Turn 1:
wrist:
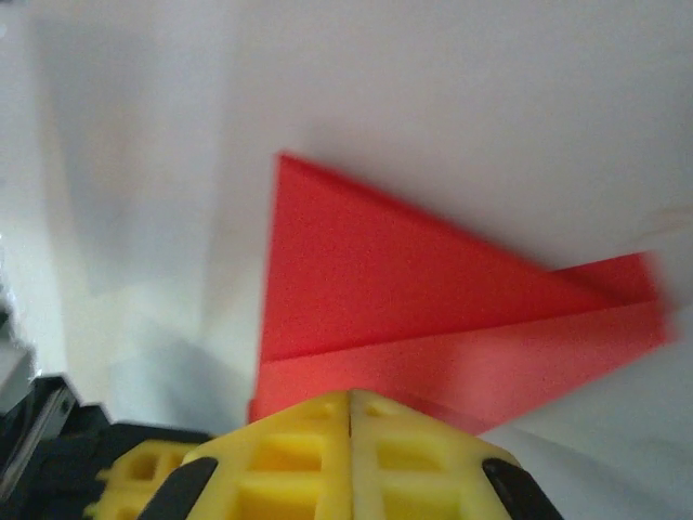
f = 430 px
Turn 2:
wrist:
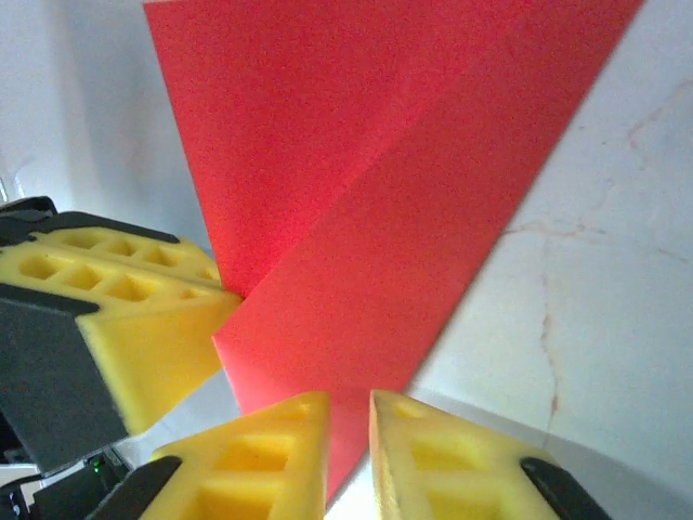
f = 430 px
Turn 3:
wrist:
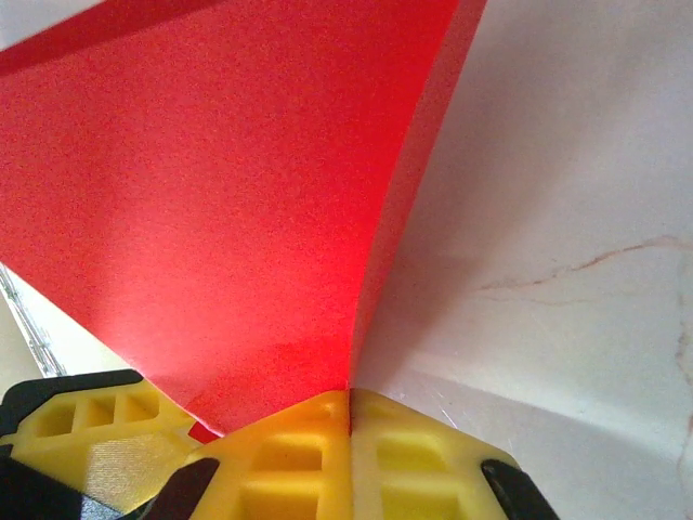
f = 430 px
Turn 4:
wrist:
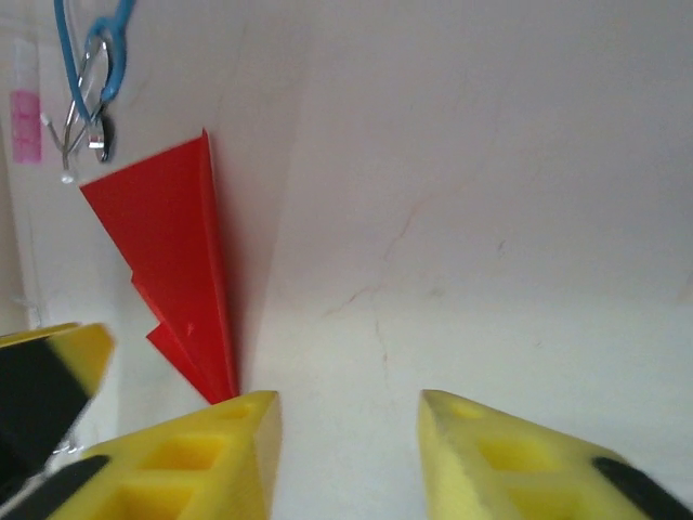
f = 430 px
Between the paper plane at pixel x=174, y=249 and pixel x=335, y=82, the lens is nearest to pixel x=335, y=82.
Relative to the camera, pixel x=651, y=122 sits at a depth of 13.7 cm.
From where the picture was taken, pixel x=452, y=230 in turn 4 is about 18.5 cm away.
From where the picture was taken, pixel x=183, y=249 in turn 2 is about 13.2 cm away.
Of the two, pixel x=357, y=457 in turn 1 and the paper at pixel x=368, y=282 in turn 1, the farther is the paper at pixel x=368, y=282 in turn 1.
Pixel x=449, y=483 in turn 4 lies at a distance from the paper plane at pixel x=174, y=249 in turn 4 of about 24.3 cm.
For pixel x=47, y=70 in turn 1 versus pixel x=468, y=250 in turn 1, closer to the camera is pixel x=468, y=250 in turn 1.
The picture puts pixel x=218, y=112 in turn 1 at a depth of 13.6 cm.
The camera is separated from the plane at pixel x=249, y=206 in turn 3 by 8.2 cm.
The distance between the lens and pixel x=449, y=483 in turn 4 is 7.0 cm.
